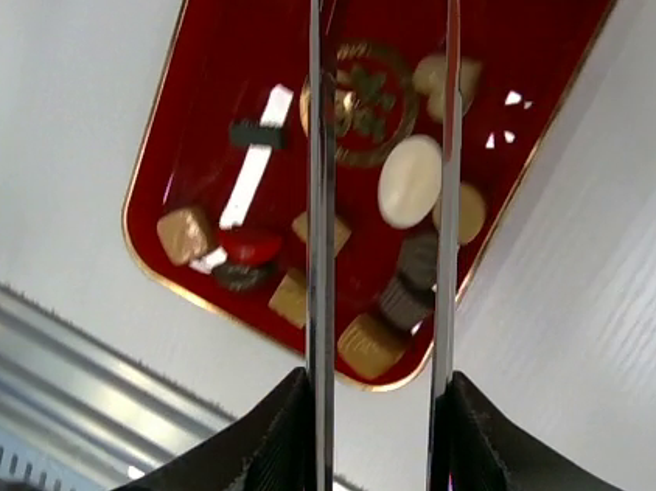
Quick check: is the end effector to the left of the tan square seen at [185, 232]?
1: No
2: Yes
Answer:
1
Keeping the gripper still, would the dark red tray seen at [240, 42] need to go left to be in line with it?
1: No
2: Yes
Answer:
1
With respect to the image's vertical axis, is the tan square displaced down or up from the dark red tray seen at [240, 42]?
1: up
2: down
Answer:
2
